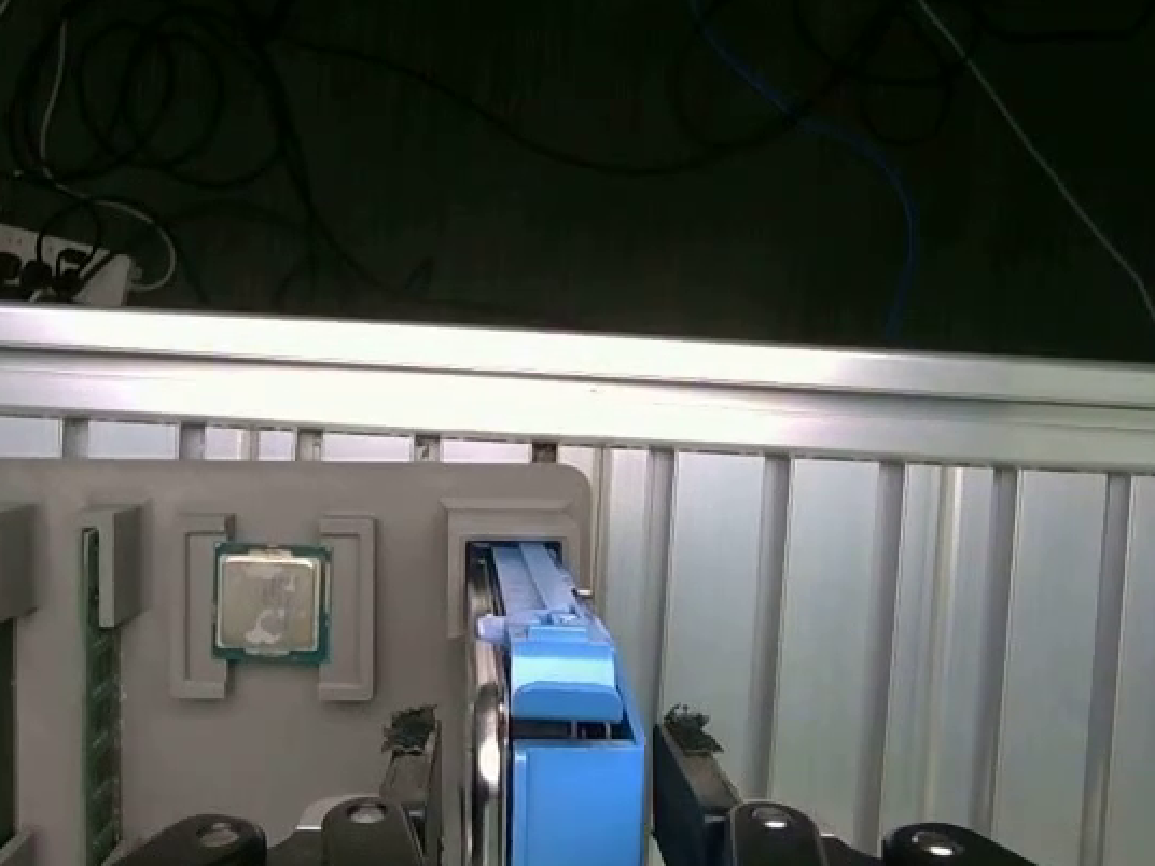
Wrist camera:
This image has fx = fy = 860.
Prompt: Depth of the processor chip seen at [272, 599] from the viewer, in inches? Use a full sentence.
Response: The camera is separated from the processor chip seen at [272, 599] by 10.5 inches.

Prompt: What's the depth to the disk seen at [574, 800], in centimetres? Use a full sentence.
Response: The estimated depth of the disk seen at [574, 800] from the camera is 13.1 centimetres.

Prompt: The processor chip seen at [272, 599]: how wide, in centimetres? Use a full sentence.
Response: Width-wise, the processor chip seen at [272, 599] comes in at 3.6 centimetres.

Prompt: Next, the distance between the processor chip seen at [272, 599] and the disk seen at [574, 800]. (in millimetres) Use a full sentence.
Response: The processor chip seen at [272, 599] and the disk seen at [574, 800] sit about 158 millimetres from each other.

